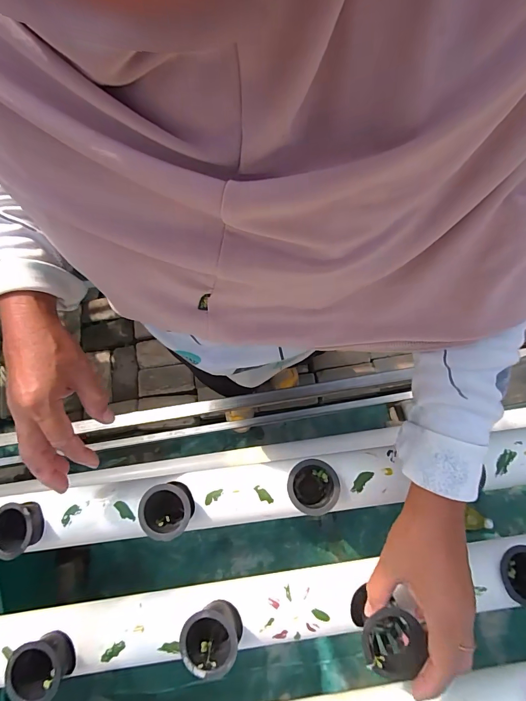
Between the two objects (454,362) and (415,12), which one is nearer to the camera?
(415,12)

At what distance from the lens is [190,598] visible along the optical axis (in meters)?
0.364

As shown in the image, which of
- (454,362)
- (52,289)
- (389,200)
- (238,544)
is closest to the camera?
(389,200)

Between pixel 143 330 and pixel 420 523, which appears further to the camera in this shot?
pixel 143 330

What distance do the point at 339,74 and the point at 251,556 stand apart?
1377mm

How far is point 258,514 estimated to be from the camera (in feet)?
1.241

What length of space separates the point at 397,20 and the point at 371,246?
0.363ft

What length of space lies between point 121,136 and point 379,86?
121mm

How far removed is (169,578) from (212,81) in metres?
1.438

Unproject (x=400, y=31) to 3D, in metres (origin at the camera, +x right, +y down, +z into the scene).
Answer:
(0.056, -0.129, 0.146)

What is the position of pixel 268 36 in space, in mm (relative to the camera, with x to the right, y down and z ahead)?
(2, -122, 141)

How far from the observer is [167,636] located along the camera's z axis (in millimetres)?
346

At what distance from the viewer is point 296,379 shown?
1.322 meters

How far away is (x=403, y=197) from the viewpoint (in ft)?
0.661

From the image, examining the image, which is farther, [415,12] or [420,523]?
[420,523]

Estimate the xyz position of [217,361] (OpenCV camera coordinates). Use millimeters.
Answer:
(-52, 13, 410)

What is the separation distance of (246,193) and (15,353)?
0.248 m

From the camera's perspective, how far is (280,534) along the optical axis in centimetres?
124.3

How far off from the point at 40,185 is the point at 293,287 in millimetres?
167

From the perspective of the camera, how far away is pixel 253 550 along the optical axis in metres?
1.250

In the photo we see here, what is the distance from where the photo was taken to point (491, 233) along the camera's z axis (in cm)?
23.8

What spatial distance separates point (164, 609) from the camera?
361 millimetres

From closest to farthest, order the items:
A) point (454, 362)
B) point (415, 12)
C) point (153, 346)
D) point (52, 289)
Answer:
point (415, 12) < point (454, 362) < point (52, 289) < point (153, 346)
